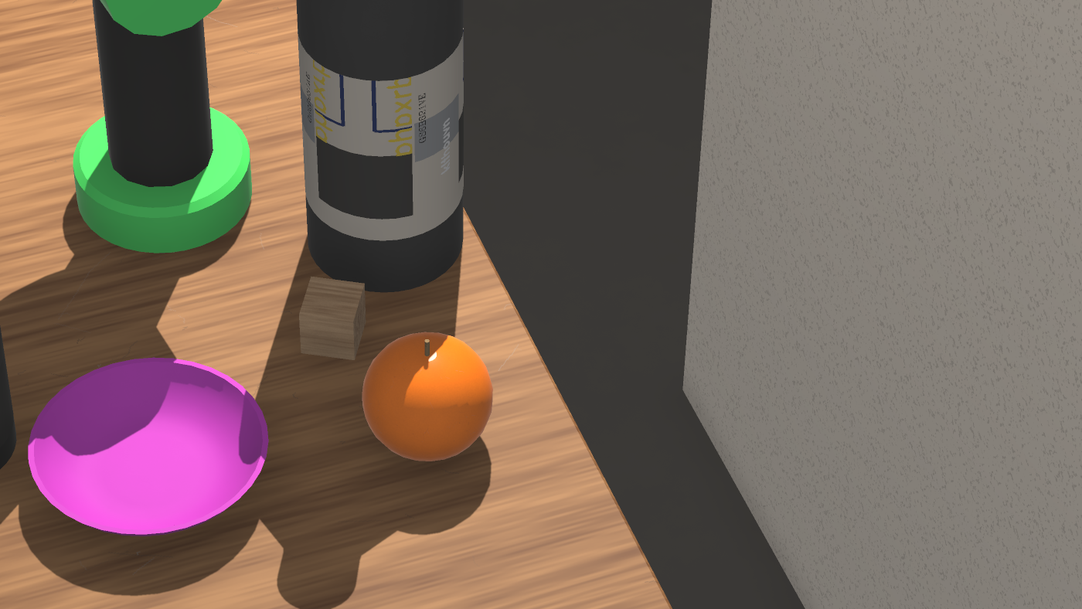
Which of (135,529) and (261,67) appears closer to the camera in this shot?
(135,529)

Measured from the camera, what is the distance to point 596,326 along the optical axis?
2620 mm

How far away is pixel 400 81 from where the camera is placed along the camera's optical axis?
159.7cm

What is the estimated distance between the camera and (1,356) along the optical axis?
5.141ft

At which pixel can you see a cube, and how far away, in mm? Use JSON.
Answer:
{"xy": [332, 318], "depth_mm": 1647}

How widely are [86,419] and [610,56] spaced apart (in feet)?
4.341

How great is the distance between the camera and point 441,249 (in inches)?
66.96

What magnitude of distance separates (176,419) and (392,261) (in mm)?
153

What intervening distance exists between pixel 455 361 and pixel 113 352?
0.207 meters

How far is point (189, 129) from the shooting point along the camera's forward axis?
1.690m

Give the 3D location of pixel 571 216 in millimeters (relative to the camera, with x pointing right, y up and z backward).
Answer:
(27, 78, -2716)

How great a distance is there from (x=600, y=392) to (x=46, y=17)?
2.690 feet

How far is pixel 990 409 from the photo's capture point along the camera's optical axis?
77.25 inches

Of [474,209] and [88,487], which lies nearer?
[88,487]

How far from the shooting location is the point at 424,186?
165.7 centimetres

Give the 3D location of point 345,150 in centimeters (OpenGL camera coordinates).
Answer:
(-10.4, 8.2, -163.4)

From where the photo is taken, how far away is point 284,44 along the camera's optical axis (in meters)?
1.853
